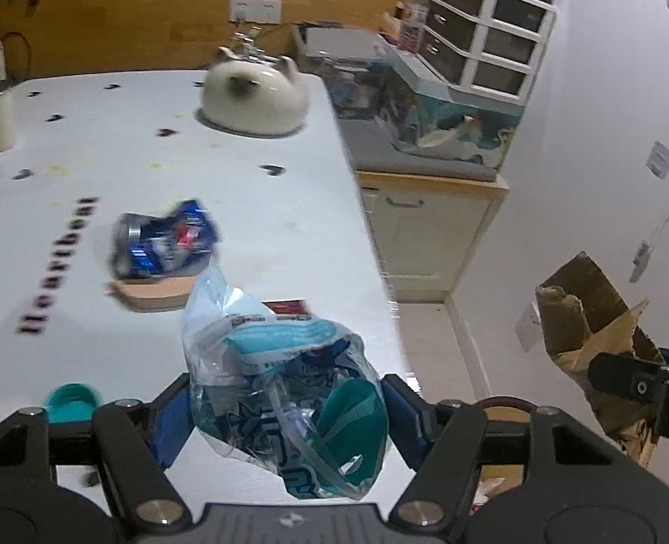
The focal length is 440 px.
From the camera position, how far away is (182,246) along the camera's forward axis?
39.6cm

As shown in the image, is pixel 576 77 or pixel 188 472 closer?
pixel 188 472

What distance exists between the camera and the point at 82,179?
516 mm

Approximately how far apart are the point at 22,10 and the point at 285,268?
1.50 m

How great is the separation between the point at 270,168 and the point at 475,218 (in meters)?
0.83

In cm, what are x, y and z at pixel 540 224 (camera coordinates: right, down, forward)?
(51.7, -12.0, 101.6)

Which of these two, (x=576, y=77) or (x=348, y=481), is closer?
(x=348, y=481)

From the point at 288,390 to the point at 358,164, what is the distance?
995mm

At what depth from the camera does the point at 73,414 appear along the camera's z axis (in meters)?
0.29

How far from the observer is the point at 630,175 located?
0.71 meters

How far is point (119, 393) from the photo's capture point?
1.037 feet

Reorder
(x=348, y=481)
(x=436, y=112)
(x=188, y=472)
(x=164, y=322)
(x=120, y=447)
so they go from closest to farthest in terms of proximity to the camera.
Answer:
1. (x=120, y=447)
2. (x=348, y=481)
3. (x=188, y=472)
4. (x=164, y=322)
5. (x=436, y=112)

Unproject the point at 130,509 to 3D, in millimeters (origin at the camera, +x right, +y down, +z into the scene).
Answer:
(-31, 38, 57)

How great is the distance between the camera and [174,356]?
0.35 m

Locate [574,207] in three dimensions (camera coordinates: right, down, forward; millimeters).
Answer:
(548, -146, 889)

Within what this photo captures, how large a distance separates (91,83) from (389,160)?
2.398 feet

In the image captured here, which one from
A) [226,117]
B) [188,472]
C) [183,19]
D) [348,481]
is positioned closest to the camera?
[348,481]

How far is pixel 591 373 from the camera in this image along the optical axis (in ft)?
0.59

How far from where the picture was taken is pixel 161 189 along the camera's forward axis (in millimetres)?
520

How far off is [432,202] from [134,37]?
1120mm

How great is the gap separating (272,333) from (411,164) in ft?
3.43

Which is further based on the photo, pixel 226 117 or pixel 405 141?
pixel 405 141

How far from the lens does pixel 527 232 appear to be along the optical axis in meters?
1.08
